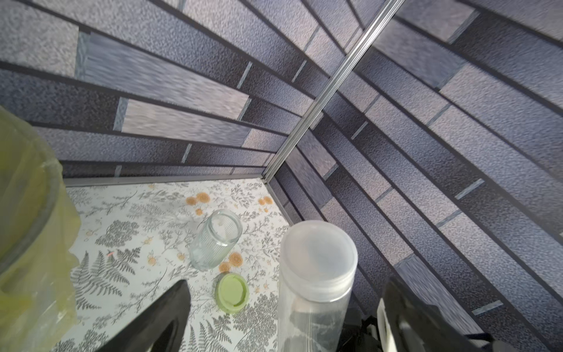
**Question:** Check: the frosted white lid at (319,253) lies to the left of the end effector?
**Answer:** no

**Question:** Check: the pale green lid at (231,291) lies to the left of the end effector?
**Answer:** yes

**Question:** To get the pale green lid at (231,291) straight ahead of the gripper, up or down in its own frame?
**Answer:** Move the gripper down.

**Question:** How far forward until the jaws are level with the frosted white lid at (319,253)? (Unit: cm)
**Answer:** Approximately 4 centimetres.

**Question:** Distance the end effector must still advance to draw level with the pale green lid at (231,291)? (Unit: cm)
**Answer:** I'd say 24 centimetres.

